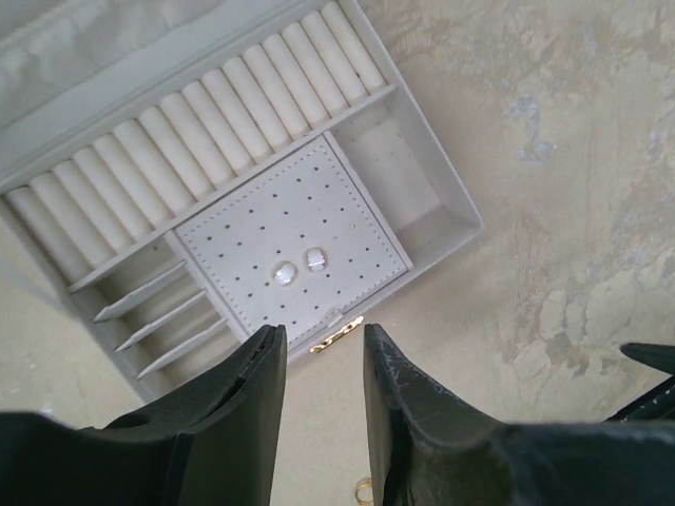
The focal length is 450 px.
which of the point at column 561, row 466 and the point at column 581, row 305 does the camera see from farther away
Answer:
The point at column 581, row 305 is more distant.
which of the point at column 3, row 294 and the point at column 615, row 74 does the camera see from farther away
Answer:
The point at column 615, row 74 is more distant.
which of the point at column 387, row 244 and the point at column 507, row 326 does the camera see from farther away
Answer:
The point at column 507, row 326 is more distant.
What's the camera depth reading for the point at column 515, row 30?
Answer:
I'd say 35.4 centimetres.
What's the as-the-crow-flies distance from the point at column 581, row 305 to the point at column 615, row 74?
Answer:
roughly 19.6 centimetres
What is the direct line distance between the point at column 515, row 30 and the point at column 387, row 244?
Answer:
About 21.8 centimetres apart.
